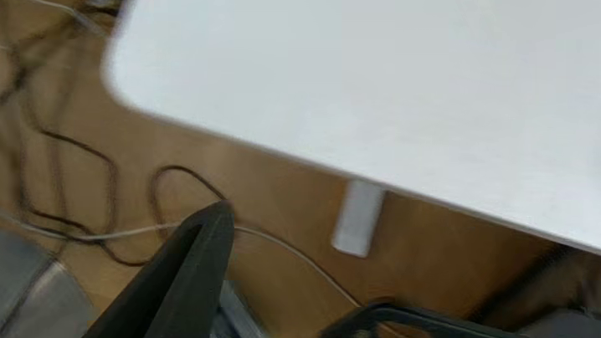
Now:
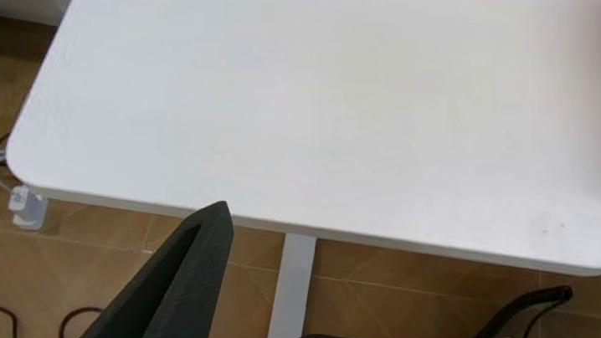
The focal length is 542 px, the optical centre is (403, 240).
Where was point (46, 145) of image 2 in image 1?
[146, 61]
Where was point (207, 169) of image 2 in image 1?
[303, 108]
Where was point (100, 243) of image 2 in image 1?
hidden
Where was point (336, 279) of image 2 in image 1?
hidden
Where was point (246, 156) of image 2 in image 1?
[345, 98]
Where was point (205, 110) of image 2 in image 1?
[307, 39]
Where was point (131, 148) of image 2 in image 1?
[229, 75]
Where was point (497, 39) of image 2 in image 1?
out of view
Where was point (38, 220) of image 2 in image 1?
hidden
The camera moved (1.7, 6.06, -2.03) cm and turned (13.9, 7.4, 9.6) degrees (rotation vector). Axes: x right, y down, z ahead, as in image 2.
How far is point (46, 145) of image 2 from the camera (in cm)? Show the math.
In image 1: (146, 61)
Lens distortion: small
With the camera's turn undone = (146, 61) rotated by (-13.9, -7.4, -9.6) degrees = (50, 242)
Parallax in y = 242 − 145 = 97 px
Pixels from centre = 242 − 240 = 2 px
Depth = (focal length × move down − pixels from centre × move ahead) ÷ parallax = (542 × 6.06 − 2 × (-2.03)) ÷ 97 = (3284.52 − (-4.06)) ÷ 97 = 3288.58 ÷ 97 = 33.9 cm
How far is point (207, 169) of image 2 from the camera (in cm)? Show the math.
In image 1: (303, 108)
Lens distortion: small
With the camera's turn undone = (303, 108) rotated by (-13.9, -7.4, -9.6) degrees = (222, 264)
Parallax in y = 264 − 169 = 95 px
Pixels from centre = 264 − 240 = 24 px
Depth = (focal length × move down − pixels from centre × move ahead) ÷ parallax = (542 × 6.06 − 24 × (-2.03)) ÷ 95 = (3284.52 − (-48.72)) ÷ 95 = 3333.24 ÷ 95 = 35.1 cm
